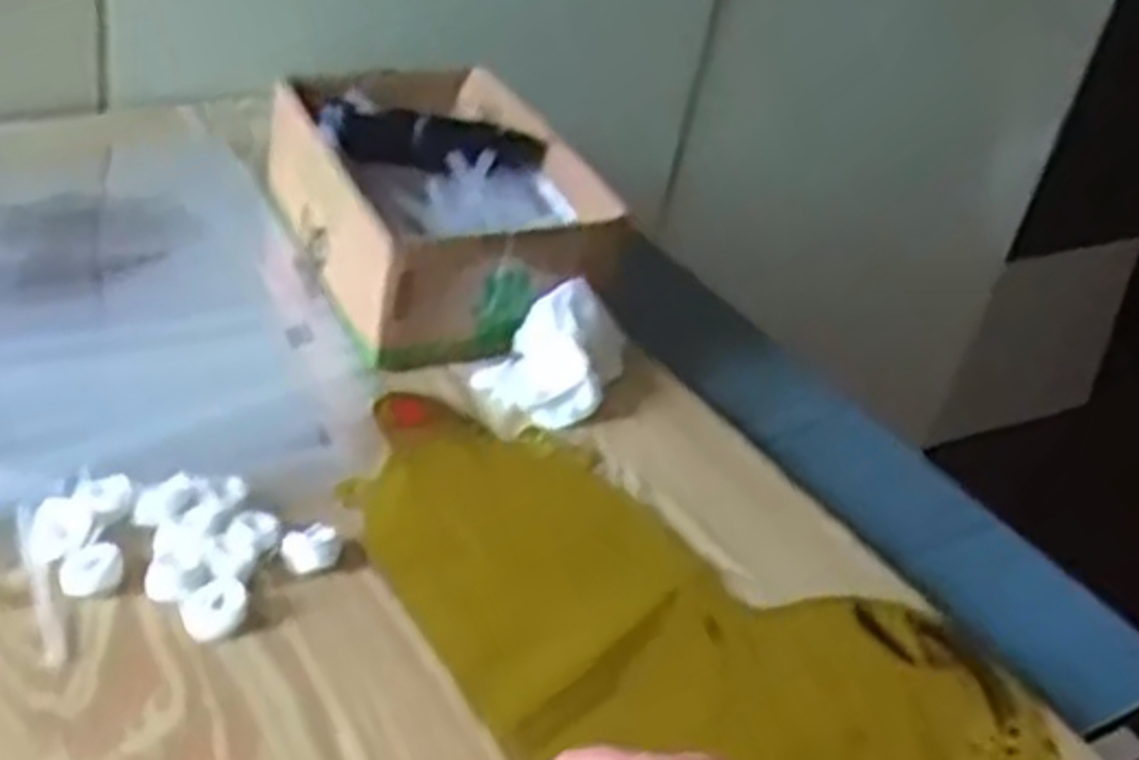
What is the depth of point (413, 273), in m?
0.656
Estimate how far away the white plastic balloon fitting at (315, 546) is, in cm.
51.3
